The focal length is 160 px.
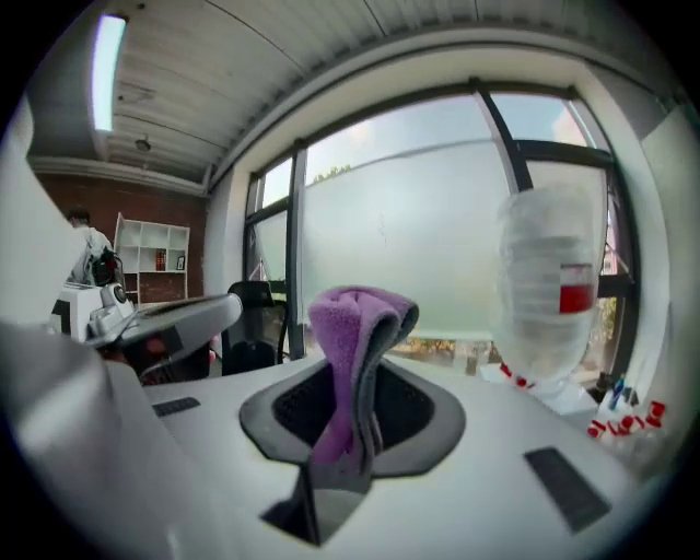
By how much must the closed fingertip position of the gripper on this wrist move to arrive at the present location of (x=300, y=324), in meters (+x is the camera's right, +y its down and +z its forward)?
(-0.478, 0.395, 1.322)

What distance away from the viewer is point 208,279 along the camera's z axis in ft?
6.378

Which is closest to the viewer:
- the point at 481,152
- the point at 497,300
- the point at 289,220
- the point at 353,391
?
the point at 353,391

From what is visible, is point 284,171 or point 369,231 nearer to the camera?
point 369,231

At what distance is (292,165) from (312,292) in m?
1.258

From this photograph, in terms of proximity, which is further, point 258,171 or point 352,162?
point 258,171

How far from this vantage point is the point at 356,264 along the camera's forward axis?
115.5 cm

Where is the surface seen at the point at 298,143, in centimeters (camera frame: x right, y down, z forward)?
(-56.9, -135.2, 138.1)

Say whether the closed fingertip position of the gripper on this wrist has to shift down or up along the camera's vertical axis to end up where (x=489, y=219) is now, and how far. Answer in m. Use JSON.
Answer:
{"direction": "up", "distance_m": 0.363}

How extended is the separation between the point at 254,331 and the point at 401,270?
1049 mm

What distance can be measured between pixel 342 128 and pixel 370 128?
11.57 inches

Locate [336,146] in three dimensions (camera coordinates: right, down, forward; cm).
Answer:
(-15.4, -116.8, 125.9)

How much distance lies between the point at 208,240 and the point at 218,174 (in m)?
0.996

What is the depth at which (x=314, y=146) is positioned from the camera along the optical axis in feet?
4.599

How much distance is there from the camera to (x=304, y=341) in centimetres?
145.2

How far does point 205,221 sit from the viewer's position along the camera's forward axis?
83.65 inches

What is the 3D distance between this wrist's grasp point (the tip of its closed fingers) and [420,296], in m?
0.923

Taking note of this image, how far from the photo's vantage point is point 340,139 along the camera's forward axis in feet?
4.054

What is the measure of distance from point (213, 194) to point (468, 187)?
3.277 metres

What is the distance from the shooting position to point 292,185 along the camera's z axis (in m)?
1.389

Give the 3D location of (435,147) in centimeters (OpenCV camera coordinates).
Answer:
(54.2, -84.4, 85.4)

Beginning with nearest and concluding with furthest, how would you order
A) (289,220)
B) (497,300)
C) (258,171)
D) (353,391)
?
(353,391)
(497,300)
(289,220)
(258,171)

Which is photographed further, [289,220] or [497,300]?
[289,220]

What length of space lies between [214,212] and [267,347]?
220.0cm

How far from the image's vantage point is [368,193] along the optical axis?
1.106m

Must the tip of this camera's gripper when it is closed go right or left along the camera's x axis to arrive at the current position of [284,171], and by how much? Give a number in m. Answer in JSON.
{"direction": "left", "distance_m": 0.771}

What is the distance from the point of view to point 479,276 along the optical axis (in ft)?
2.522
